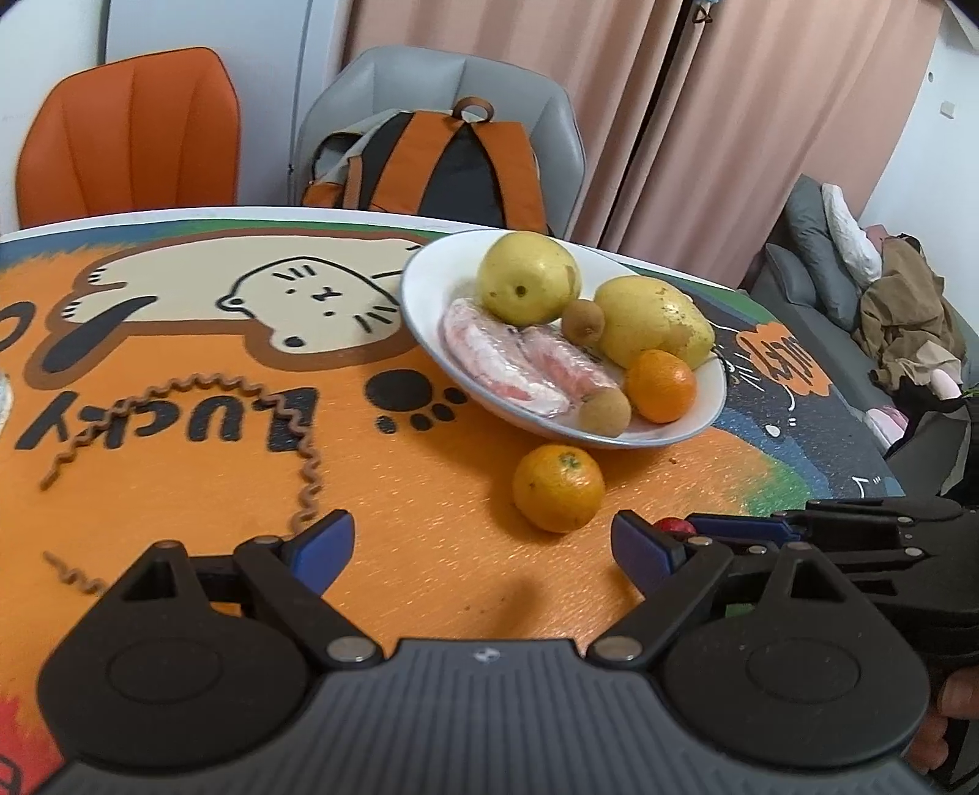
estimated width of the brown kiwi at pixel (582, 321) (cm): 2.6
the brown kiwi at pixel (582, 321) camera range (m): 0.256
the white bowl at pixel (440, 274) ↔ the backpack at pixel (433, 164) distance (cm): 41.4
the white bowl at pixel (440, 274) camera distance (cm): 27.7
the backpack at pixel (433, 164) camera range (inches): 23.2
